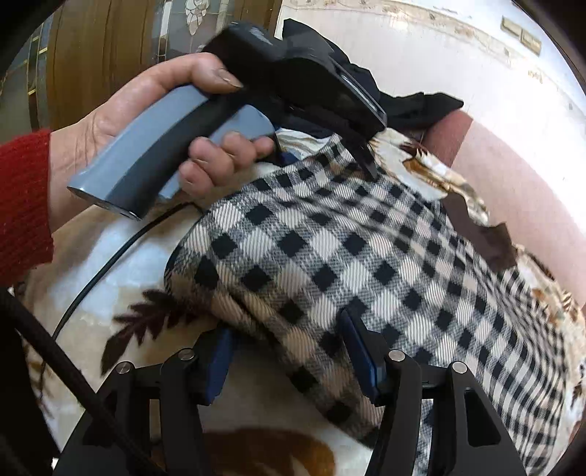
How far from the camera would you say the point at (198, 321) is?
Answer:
12.5 centimeters.
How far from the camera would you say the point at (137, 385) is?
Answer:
5.3 centimeters.
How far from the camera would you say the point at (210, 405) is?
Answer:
9.3 centimeters.
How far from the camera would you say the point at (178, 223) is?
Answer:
17.2 centimeters.
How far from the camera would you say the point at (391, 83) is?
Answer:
62.4 centimeters.
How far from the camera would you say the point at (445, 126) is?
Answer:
40.1 centimeters.
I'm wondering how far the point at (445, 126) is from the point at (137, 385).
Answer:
67.2 centimeters.
